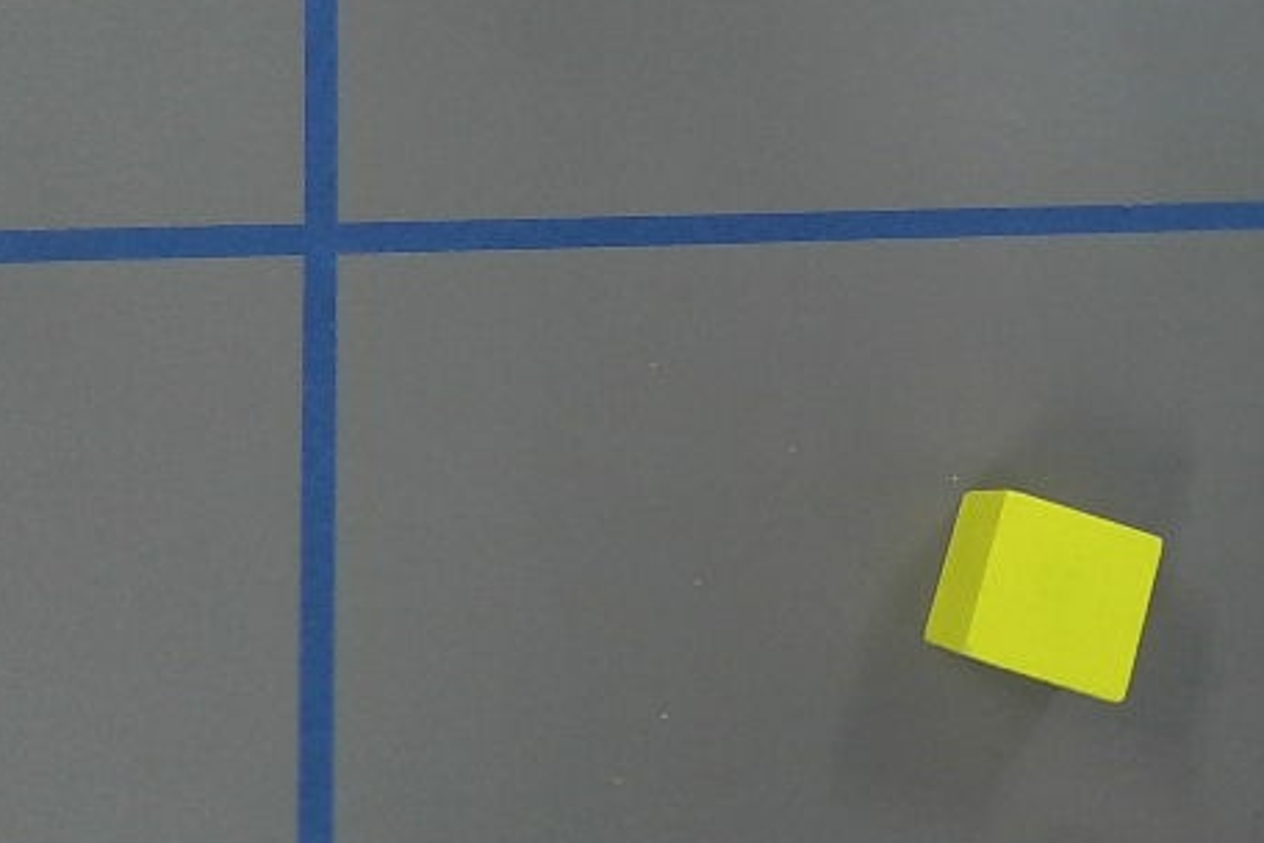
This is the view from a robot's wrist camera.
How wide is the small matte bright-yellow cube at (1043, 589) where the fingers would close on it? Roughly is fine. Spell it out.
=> Sixty-three millimetres
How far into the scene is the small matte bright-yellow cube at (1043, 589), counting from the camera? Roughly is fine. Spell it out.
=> Three hundred eighty millimetres
